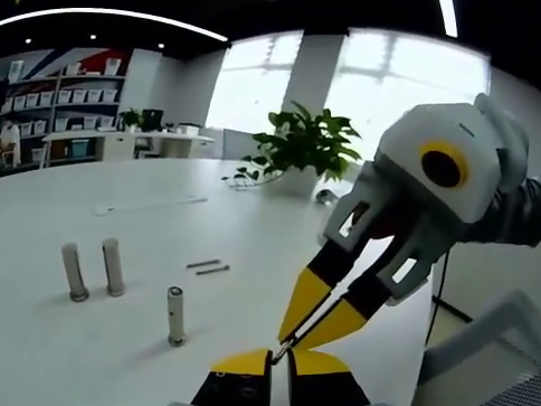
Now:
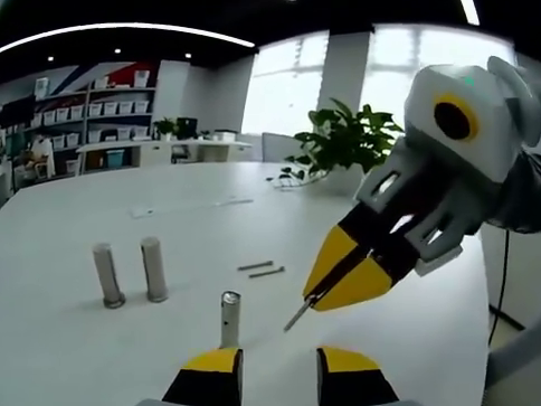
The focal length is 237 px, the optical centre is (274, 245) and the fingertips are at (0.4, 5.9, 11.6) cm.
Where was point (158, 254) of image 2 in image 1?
[116, 254]
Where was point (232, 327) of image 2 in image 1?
[177, 318]
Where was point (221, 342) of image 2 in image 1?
[170, 332]
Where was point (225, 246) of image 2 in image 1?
[178, 245]
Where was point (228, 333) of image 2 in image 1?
[174, 324]
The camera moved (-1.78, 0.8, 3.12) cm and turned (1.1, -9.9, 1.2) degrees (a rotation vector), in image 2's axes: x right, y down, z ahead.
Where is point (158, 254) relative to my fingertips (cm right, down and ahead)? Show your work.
In image 1: (116, 254)
Lens distortion: too large to triangulate
Estimated depth: about 20.5 cm
Right of the camera: about -11.0 cm
Down from the camera: about 0.8 cm
From the fingertips = (right, down, depth) - fingertips = (-11.0, 0.8, 20.5) - (0.4, 5.9, 11.6) = (-11.4, -5.1, 8.9) cm
Would closing now pinch that exact spot? no
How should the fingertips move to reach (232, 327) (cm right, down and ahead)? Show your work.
In image 1: (177, 318)
Lens distortion: too large to triangulate
Estimated depth: about 16.3 cm
Right of the camera: about -3.0 cm
Down from the camera: about 5.9 cm
From the fingertips = (right, down, depth) - fingertips = (-3.0, 5.9, 16.3) - (0.4, 5.9, 11.6) = (-3.4, 0.0, 4.7) cm
Would closing now pinch that exact spot? no
